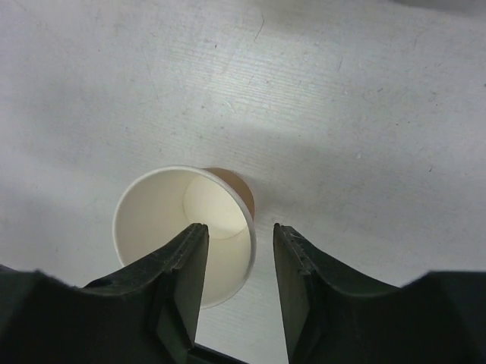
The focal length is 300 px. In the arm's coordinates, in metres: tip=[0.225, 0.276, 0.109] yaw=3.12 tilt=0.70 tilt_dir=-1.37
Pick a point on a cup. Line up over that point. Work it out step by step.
Cup: at (172, 197)
Where the gripper would land: (244, 204)
Gap right in the picture: about -0.067 m
Gap up in the picture: about -0.011 m (measured parallel to the ground, though from here the point appears above the landing spot)
Picture right, in the arm's axes = (cos(yaw), sin(yaw)) = (cos(3.12), sin(3.12)) = (-1.000, 0.022)
Picture up, in the arm's axes = (-sin(yaw), cos(yaw)) = (-0.022, -1.000)
Move = gap right * picture right + gap up * picture up = -0.067 * (-1.000, 0.022) + (-0.011) * (-0.022, -1.000) = (0.067, 0.010) m
Target = tip + move = (0.225, 0.276) + (0.067, 0.010) = (0.292, 0.286) m
Length of the move = sqrt(0.067^2 + 0.010^2) = 0.068 m
Lined up to begin with (within 0.02 m)? 0.068 >= 0.02, so no
